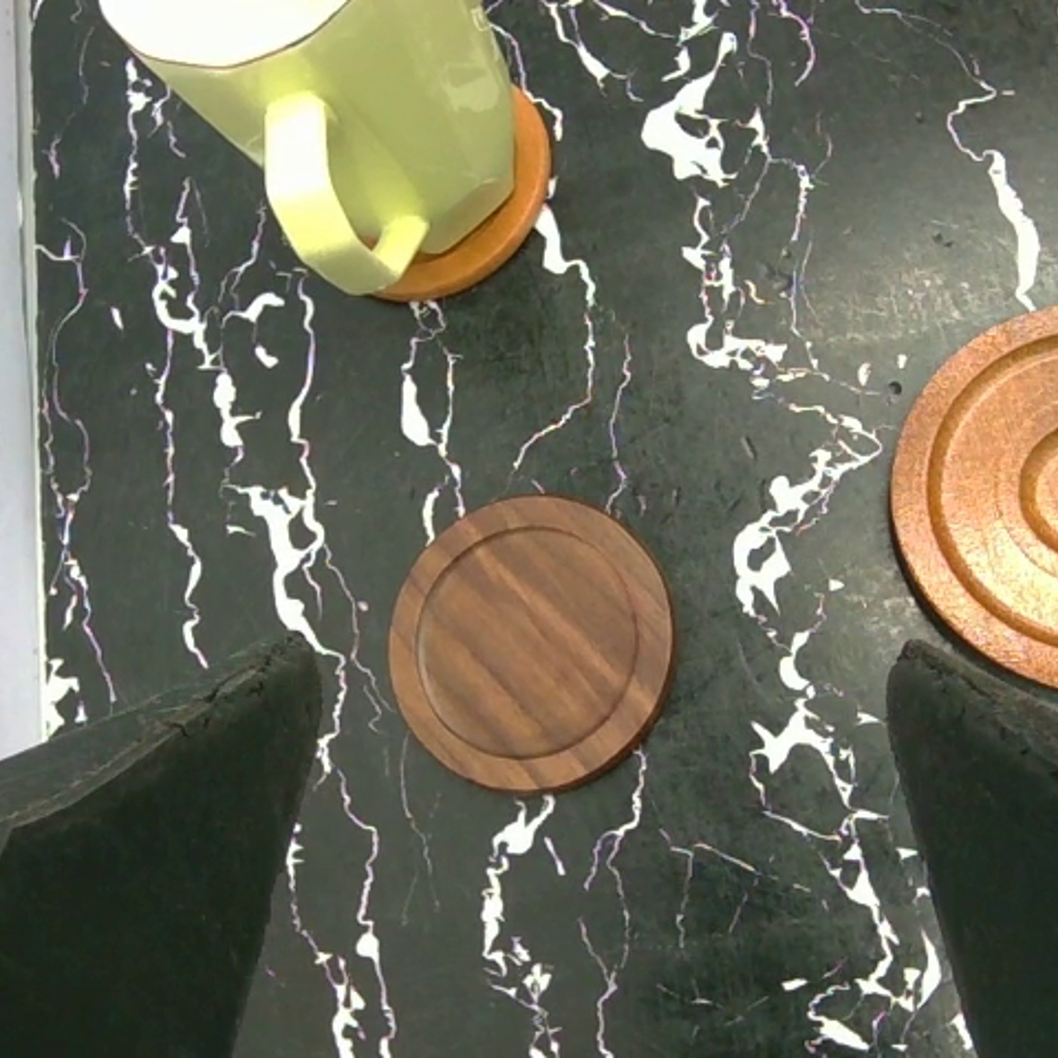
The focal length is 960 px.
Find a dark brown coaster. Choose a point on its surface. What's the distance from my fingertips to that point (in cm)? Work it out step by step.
Where the fingertips would meet: pixel (600, 652), depth ≈ 14.9 cm
Dark brown coaster: pixel (532, 616), depth ≈ 28.7 cm
Ahead = object depth - fingertip depth = 28.7 - 14.9 = 13.8 cm
Right of the fingertips ≈ -2.3 cm
Down from the fingertips ≈ 0.6 cm
Total distance = √(ahead² + right² + down²) = √(13.8² + (-2.3)² + 0.6²) = 14.0 cm
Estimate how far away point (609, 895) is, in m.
0.269
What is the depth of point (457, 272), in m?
0.318
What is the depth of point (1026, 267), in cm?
28.2
